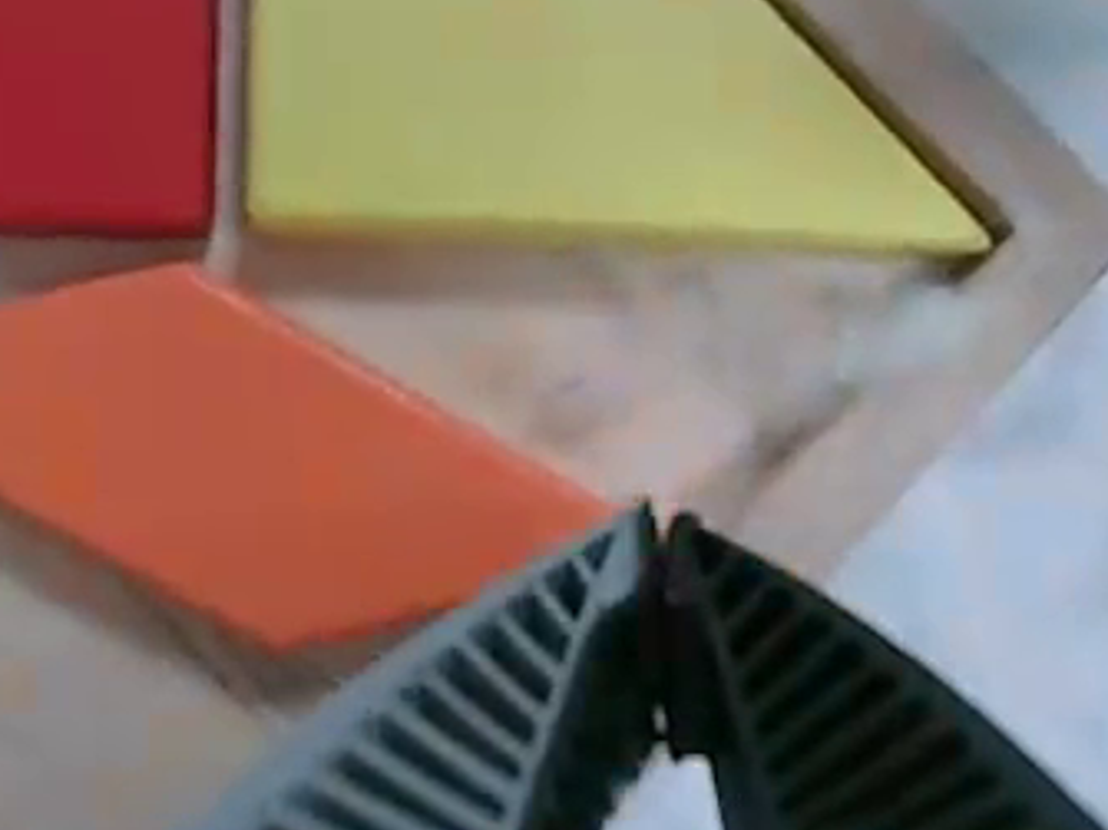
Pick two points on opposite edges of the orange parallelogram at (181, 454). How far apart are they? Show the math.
Real size ≈ 2.5 cm
Edge pixels: (119, 569), (262, 304)
Apparent size = √((262 − 119)² + (569 − 304)²) = 301 px
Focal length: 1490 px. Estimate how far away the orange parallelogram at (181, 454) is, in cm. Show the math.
Distance = focal length × real size / apparent size = 1490 × 2.5 / 301 = 12.4 cm
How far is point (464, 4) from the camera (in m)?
0.14
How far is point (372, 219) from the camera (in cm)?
13.2
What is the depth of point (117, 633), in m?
0.13
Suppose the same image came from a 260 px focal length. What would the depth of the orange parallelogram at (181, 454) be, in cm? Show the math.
Distance = focal length × real size / apparent size = 260 × 2.5 / 301 = 2.2 cm
